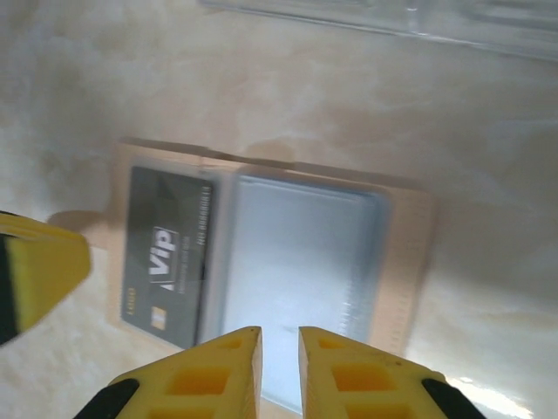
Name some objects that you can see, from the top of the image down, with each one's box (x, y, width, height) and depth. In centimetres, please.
clear plastic tray: [201, 0, 357, 59], 10.8 cm
brown cardboard box: [51, 139, 383, 215], 12.7 cm
black VIP card: [121, 167, 91, 181], 16.7 cm
clear plastic tray: [222, 175, 166, 237], 13.6 cm

